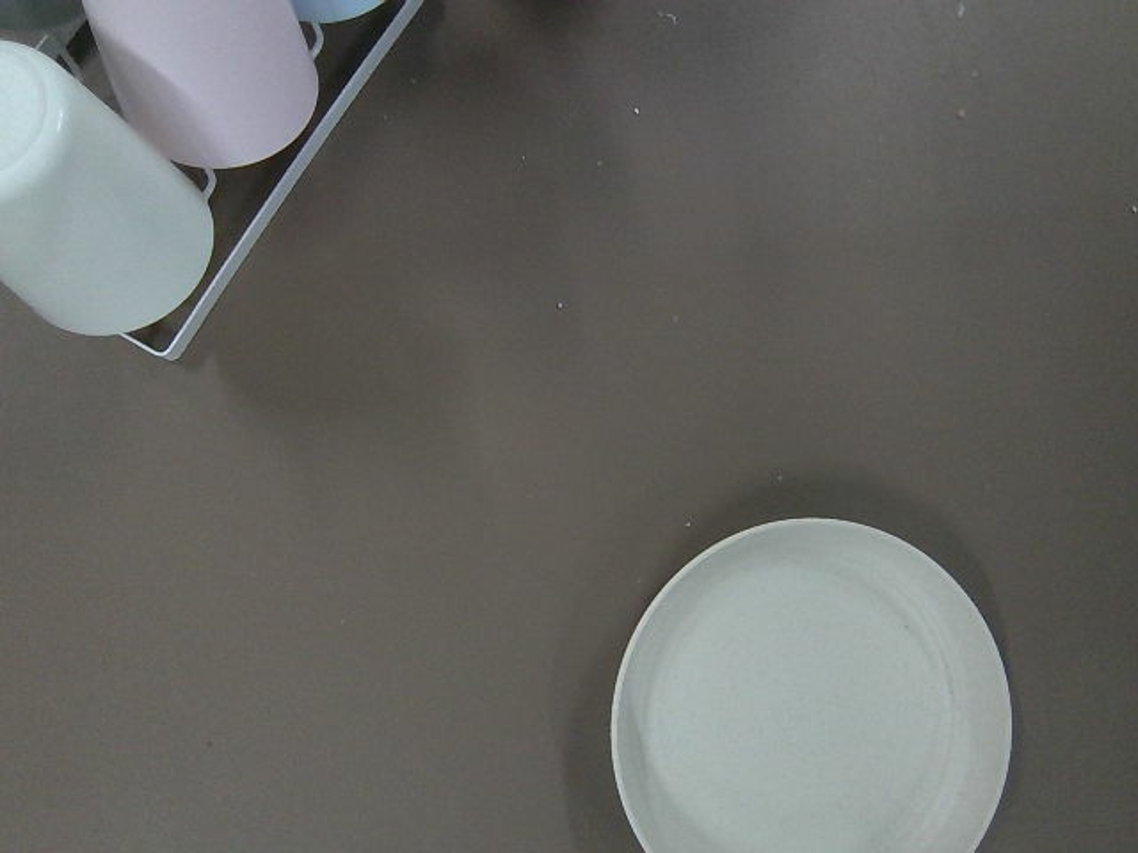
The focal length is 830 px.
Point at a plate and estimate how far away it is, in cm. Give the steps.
Location: (811, 702)
Endpoints: (616, 685), (1007, 685)
Size in the image = 1007 - 616 = 391 px
Actual size ≈ 19.6 cm
Distance from the camera = focal length × actual size / size in the image = 830 × 19.6 / 391 = 41.6 cm
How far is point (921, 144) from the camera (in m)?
0.446
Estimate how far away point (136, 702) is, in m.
0.379
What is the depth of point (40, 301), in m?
0.290
